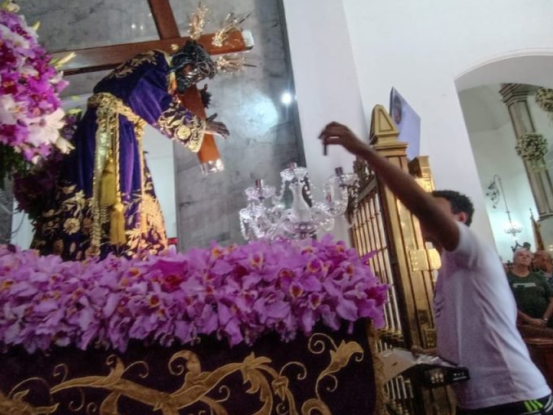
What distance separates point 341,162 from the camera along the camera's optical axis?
3198 millimetres

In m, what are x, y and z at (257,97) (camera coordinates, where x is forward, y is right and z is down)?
(3.90, -0.20, -1.10)

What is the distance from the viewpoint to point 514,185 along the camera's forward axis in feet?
43.6

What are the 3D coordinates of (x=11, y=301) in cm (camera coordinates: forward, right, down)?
(86, -59, 21)

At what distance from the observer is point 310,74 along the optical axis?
3467 millimetres

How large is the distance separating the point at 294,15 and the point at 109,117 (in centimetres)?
235

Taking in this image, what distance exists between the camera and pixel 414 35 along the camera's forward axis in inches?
153

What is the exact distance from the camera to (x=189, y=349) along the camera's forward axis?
0.94 metres

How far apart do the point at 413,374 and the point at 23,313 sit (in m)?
1.21

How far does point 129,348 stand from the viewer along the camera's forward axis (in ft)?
3.04

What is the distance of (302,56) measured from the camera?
3483 millimetres

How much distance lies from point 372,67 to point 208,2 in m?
1.94

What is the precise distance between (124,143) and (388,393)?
81.6 inches

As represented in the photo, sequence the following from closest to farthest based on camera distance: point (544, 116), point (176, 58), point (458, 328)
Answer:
point (458, 328)
point (176, 58)
point (544, 116)

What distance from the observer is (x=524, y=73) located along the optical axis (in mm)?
4290

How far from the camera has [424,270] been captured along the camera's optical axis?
6.09 ft

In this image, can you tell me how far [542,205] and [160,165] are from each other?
10.7 meters

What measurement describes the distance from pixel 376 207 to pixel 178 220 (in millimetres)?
2144

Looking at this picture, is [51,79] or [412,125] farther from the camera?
[412,125]

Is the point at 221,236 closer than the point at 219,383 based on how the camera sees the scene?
No

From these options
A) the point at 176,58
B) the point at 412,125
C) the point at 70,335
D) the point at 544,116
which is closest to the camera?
the point at 70,335

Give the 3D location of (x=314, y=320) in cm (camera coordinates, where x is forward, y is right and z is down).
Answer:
(95, 9, 27)

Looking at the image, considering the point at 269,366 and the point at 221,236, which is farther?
the point at 221,236
